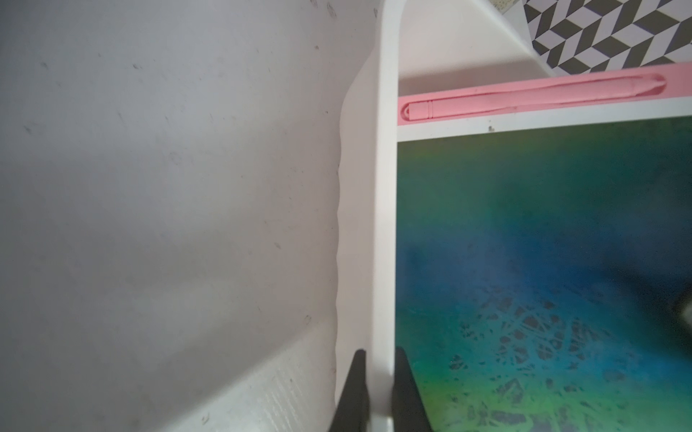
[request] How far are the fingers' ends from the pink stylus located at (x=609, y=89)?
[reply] roughly 15.3cm
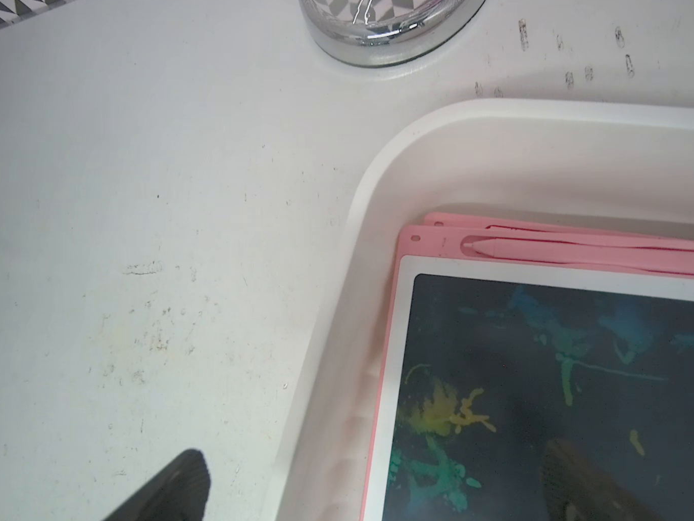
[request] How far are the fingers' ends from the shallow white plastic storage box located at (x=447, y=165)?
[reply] roughly 13.7cm
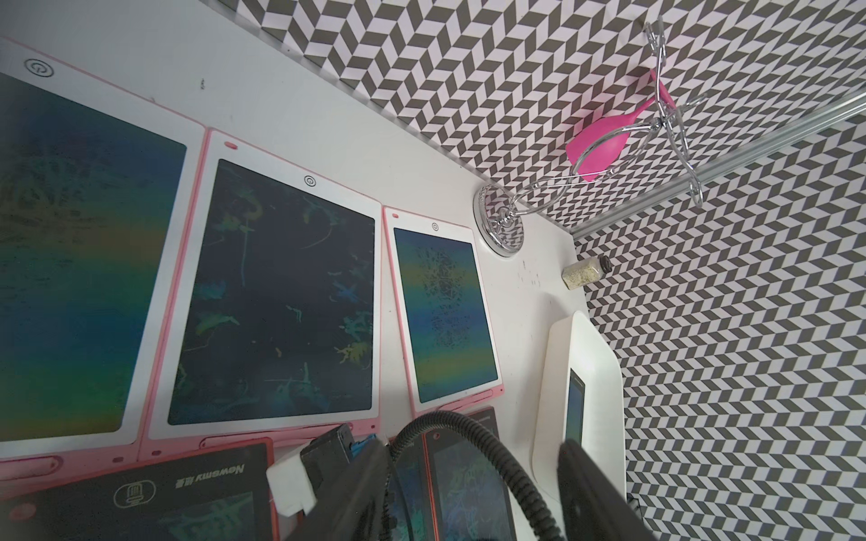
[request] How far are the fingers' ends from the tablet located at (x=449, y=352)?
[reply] roughly 37.0cm
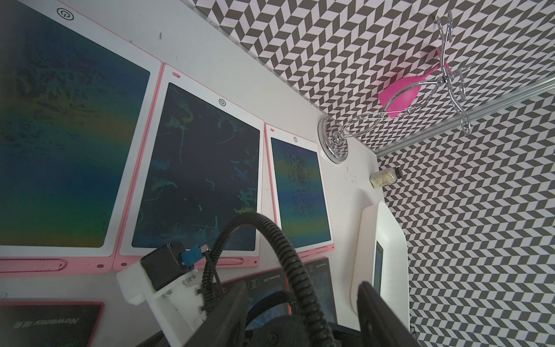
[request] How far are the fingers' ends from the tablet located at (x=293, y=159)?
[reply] roughly 41.1cm
